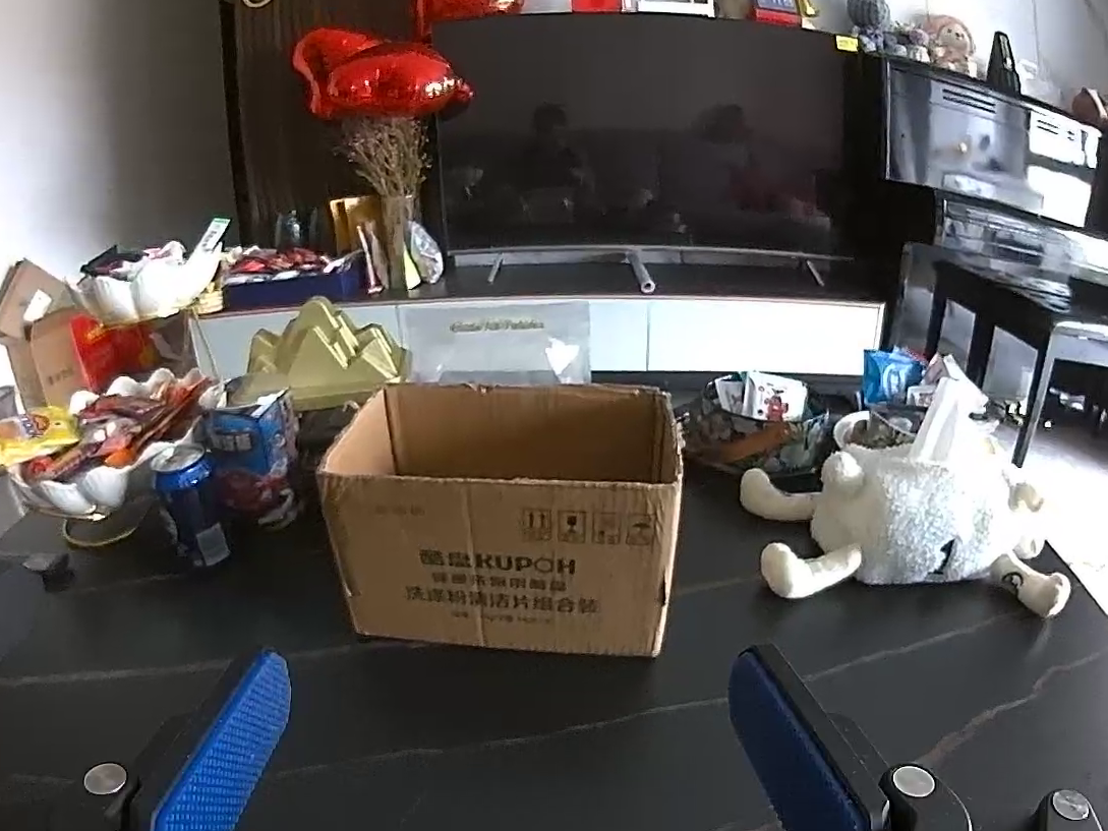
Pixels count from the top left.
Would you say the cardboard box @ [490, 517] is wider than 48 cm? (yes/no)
No.
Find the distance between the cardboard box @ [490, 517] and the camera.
The depth is 40 cm.
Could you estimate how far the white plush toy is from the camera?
It's roughly 45 cm from the lens.
